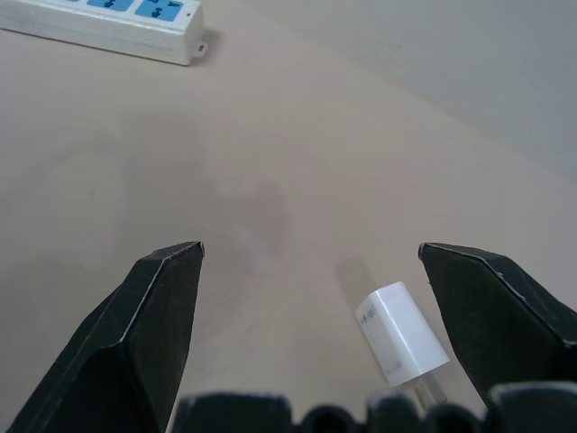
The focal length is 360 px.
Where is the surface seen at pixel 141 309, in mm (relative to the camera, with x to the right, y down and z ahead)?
(-25, 17, 63)

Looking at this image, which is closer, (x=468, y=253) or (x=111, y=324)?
(x=111, y=324)

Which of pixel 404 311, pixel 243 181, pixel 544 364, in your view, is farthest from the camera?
pixel 243 181

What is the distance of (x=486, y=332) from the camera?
0.073 m

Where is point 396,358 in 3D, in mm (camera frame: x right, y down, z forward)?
(59, 75, 187)

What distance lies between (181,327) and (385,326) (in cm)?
13.7

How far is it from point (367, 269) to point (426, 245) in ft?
0.444

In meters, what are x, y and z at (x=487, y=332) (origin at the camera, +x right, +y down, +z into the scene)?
(0.042, 0.024, 0.073)

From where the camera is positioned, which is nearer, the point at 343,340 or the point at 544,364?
the point at 544,364

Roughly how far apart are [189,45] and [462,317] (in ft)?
1.039

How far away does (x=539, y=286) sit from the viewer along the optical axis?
6.8 centimetres

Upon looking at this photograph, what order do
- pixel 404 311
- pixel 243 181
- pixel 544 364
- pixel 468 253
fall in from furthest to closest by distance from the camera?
pixel 243 181
pixel 404 311
pixel 468 253
pixel 544 364

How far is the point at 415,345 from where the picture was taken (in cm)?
18.3

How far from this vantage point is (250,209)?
0.247m

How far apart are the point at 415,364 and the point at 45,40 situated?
389 mm

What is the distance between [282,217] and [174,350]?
6.83 inches

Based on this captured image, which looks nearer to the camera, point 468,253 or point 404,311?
point 468,253

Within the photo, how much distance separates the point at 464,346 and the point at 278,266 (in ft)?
0.494

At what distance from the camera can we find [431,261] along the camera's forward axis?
3.88 inches

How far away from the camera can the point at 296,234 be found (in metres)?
0.240

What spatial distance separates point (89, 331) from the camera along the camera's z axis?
60 mm

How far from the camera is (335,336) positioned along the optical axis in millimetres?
208

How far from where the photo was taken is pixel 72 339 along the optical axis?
0.059 metres
